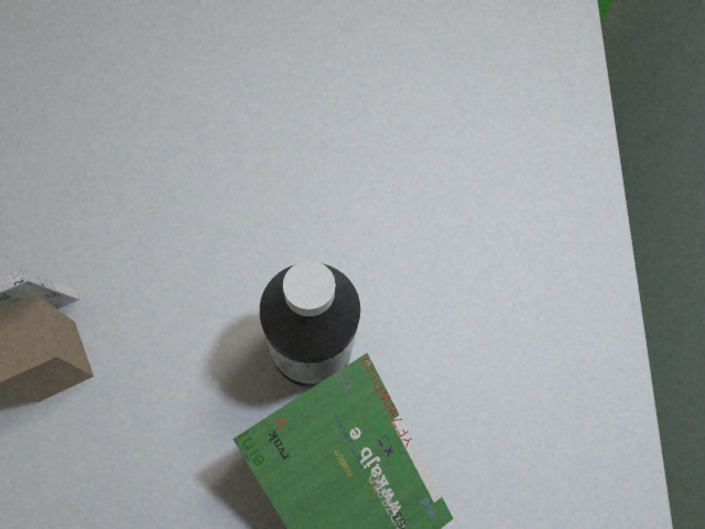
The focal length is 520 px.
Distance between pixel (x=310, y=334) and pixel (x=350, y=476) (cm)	11
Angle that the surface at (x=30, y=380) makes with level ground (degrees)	90
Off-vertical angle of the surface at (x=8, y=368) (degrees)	90
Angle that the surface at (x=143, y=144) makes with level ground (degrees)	0
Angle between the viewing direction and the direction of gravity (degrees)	24
